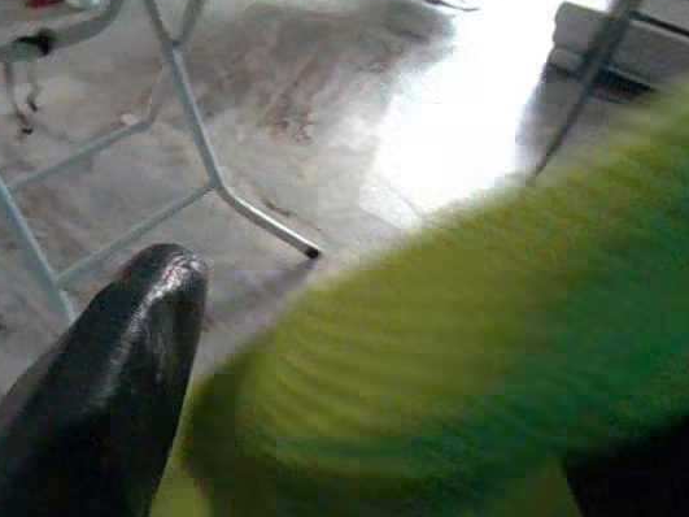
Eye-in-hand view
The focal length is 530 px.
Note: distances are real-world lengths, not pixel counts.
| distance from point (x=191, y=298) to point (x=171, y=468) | 27 millimetres |
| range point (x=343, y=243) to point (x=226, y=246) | 242 millimetres |
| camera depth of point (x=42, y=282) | 744 millimetres |
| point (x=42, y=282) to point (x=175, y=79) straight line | 383 millimetres |
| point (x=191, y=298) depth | 87 millimetres |
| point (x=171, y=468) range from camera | 79 millimetres |
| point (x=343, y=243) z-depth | 1105 millimetres |
